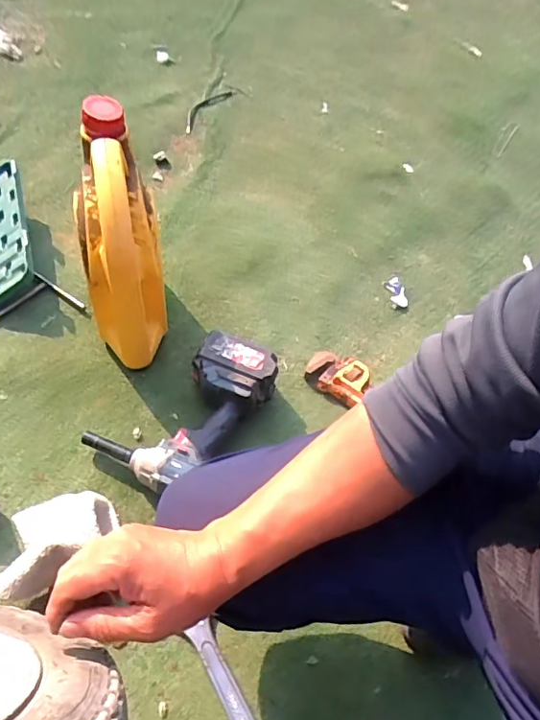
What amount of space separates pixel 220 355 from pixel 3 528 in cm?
38.1

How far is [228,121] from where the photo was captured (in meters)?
1.290

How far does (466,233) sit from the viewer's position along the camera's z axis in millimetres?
1168

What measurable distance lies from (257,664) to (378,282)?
2.315 ft

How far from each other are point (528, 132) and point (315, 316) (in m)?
0.850

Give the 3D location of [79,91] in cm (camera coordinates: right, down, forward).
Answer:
(-43.8, -60.4, 130.8)

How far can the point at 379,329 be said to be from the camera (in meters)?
0.989

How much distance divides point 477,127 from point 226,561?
51.88 inches

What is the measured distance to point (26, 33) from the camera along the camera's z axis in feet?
4.604

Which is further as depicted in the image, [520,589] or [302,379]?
[302,379]

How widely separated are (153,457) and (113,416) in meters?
0.124

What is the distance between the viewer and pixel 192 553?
0.401 m

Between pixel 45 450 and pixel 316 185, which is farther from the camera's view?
pixel 316 185

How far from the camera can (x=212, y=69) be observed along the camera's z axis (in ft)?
4.735

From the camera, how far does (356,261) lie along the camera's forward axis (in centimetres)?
107.4

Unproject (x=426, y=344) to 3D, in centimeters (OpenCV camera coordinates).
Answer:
(11.5, -0.9, 40.4)

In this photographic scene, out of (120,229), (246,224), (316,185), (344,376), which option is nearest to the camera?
(120,229)

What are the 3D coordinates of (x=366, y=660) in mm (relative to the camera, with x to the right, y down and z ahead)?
(124, 384, 646)

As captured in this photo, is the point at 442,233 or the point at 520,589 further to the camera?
the point at 442,233

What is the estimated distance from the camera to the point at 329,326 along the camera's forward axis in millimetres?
971

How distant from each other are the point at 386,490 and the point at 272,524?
0.296ft

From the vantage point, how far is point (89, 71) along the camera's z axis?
131.4 centimetres

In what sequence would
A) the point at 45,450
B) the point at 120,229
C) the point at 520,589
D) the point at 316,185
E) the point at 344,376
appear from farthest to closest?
the point at 316,185 > the point at 344,376 > the point at 45,450 > the point at 120,229 > the point at 520,589
